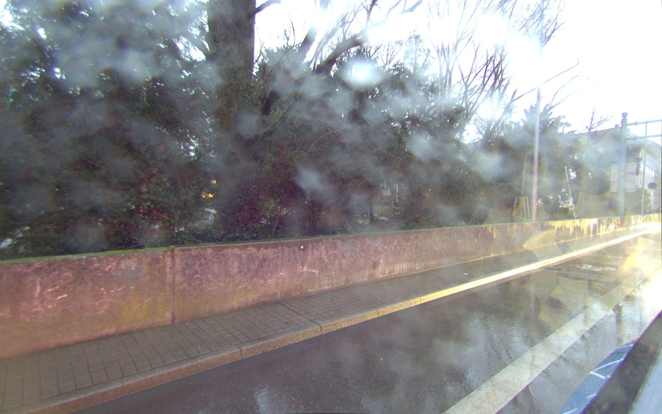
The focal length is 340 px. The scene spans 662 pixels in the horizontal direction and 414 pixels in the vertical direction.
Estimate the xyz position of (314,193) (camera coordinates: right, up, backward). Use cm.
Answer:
(-23, 20, -691)

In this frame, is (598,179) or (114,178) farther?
(598,179)

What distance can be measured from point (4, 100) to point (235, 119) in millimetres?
3050

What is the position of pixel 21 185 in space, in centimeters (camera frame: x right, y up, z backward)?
(-412, 23, -463)

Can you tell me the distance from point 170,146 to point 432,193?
22.0 ft

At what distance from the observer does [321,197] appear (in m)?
6.77

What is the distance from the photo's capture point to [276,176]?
6450mm

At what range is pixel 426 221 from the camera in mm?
9219

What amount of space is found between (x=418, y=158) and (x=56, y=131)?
7.36 metres

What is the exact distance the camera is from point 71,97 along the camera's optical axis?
4650 millimetres

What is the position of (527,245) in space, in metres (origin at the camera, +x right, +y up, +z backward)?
(6.21, -1.25, -10.58)

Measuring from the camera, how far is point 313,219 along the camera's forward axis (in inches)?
266

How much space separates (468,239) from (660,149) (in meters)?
98.5

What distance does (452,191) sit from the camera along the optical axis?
1005 centimetres

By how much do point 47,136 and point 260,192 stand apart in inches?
137

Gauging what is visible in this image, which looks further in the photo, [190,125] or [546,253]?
[546,253]

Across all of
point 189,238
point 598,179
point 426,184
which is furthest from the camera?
point 598,179

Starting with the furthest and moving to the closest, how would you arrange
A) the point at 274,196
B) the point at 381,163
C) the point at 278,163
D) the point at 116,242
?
the point at 381,163, the point at 274,196, the point at 278,163, the point at 116,242

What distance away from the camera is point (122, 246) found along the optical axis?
5342mm

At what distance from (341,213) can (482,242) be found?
13.0 ft

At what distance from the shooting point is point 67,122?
510cm

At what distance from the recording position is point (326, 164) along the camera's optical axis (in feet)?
23.6

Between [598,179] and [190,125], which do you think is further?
[598,179]
